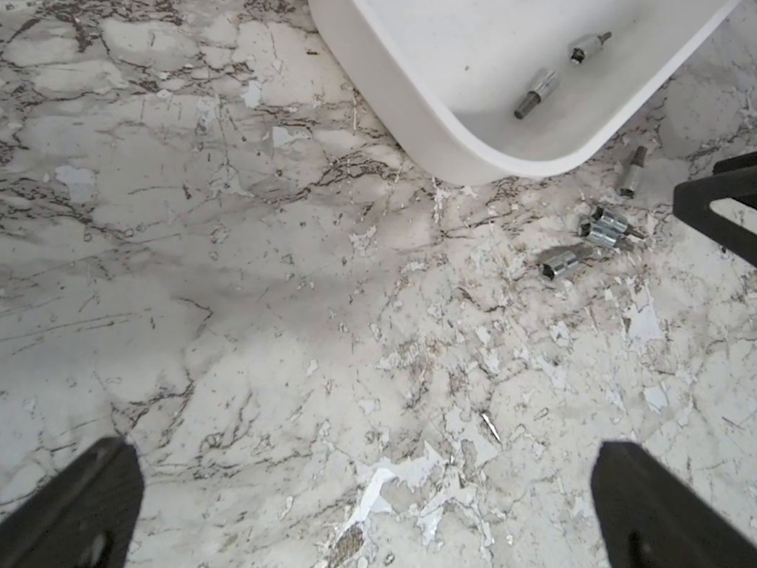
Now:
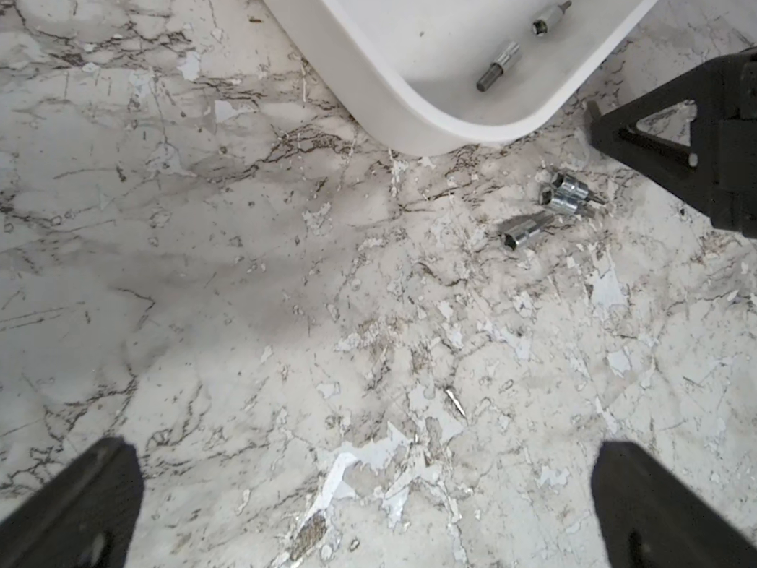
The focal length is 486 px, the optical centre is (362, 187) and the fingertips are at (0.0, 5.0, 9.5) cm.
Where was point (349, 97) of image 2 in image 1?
[397, 126]
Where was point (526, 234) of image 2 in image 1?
[565, 265]
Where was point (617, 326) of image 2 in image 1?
[654, 361]
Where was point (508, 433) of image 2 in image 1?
[542, 462]
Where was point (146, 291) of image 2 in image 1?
[205, 302]
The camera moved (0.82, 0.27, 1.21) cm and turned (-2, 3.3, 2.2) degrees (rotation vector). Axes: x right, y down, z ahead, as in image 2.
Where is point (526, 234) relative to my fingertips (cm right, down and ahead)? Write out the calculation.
In image 1: (565, 265)
Lens distortion: small
With the camera's turn undone = (565, 265) rotated by (2, -3.3, -2.2) degrees = (534, 239)
Disparity in x = 534 - 526 = 8 px, too small to triangulate
Depth: about 24.6 cm
Right of the camera: about 8.3 cm
Down from the camera: about 2.2 cm
Offset = (right, down, depth) - fingertips = (8.3, 2.2, 24.6) - (0.0, 5.0, 9.5) = (8.3, -2.8, 15.1) cm
Would closing now pinch that exact spot? no
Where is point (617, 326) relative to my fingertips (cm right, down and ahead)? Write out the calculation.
In image 1: (654, 361)
Lens distortion: small
With the camera's turn undone = (654, 361) rotated by (2, -3.3, -2.2) degrees = (620, 327)
Disparity in x = 620 - 617 = 3 px, too small to triangulate
Depth: about 26.5 cm
Right of the camera: about 13.8 cm
Down from the camera: about 7.0 cm
Offset = (right, down, depth) - fingertips = (13.8, 7.0, 26.5) - (0.0, 5.0, 9.5) = (13.8, 2.0, 17.0) cm
Would closing now pinch that exact spot? no
